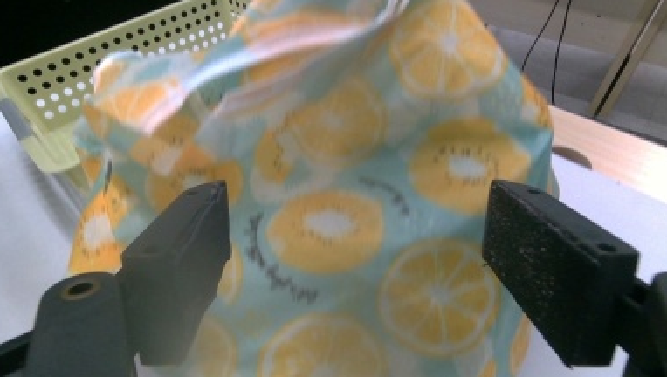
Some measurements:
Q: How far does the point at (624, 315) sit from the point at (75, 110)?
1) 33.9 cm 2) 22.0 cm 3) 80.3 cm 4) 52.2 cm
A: 4) 52.2 cm
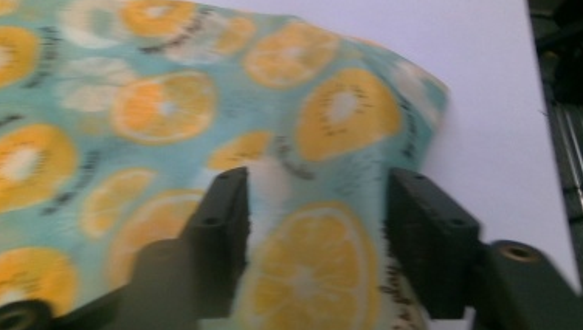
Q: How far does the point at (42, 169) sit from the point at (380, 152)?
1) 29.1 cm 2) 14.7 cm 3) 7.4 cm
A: 2) 14.7 cm
